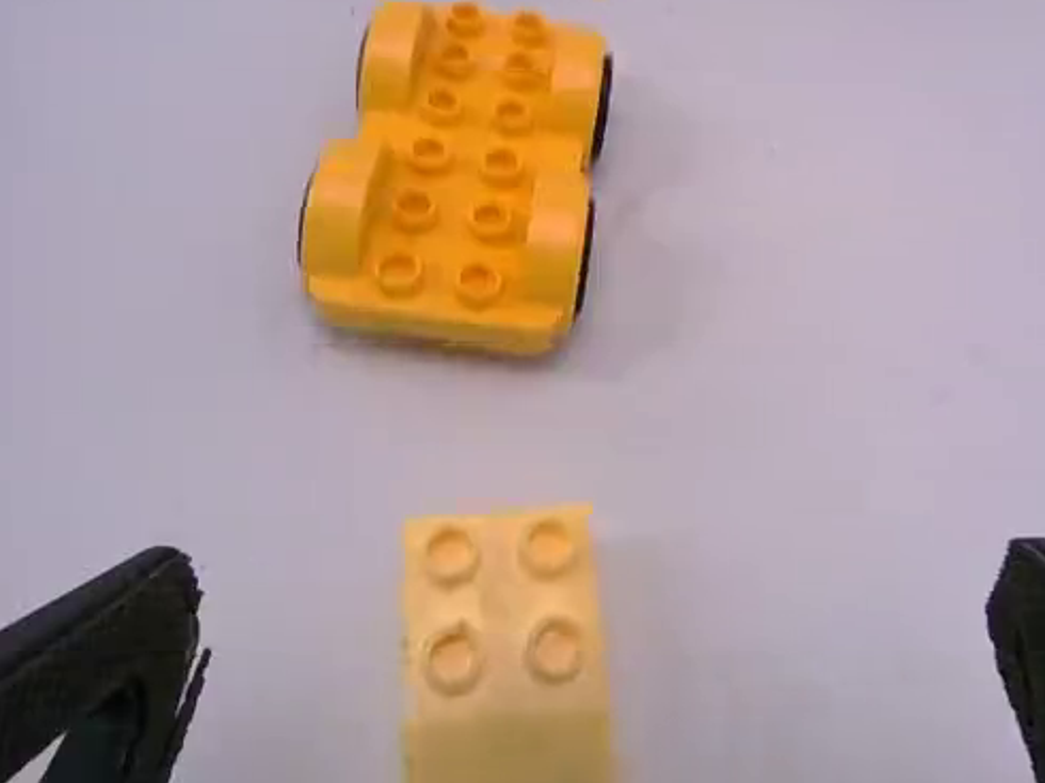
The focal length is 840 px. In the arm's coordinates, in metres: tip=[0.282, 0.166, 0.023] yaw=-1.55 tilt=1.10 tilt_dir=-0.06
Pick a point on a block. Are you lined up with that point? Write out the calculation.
Block: pixel (504, 649)
Where the gripper would land, going straight down: (560, 677)
Error right in the image ≈ -0.010 m
Error up in the image ≈ 0.004 m
Image right, in the arm's axes = (cos(yaw), sin(yaw)) = (cos(-1.55), sin(-1.55)) = (0.021, -1.000)
Image up, in the arm's axes = (-sin(yaw), cos(yaw)) = (1.000, 0.021)
Move = error right × image right + error up × image up = -0.010 × (0.021, -1.000) + 0.004 × (1.000, 0.021) = (0.004, 0.010) m
Goal = tip + move = (0.282, 0.166) + (0.004, 0.010) = (0.286, 0.176) m
Length of the move = √(0.004² + 0.010²) = 0.011 m
Lined up (within 0.02 m)? 0.011 < 0.02, so yes
